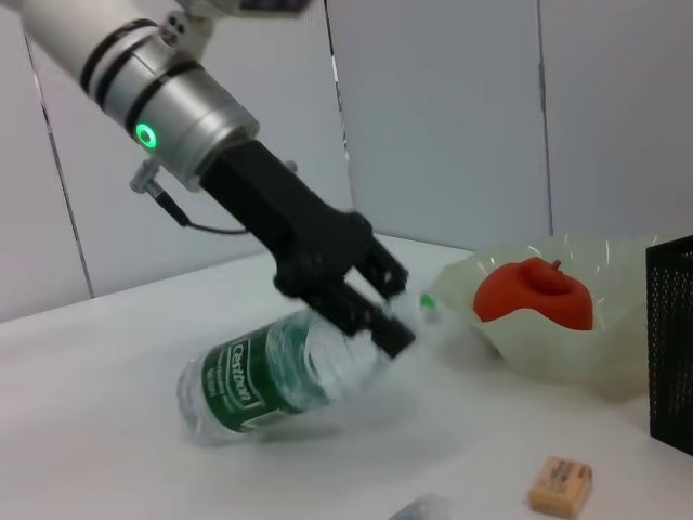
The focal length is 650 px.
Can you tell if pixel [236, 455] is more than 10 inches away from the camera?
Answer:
Yes
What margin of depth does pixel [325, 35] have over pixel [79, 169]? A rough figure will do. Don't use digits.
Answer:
Five inches
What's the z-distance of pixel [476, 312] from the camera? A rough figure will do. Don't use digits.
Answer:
Twenty inches
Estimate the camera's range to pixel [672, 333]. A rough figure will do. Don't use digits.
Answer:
Thirteen inches
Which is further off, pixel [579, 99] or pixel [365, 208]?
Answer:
Pixel [365, 208]
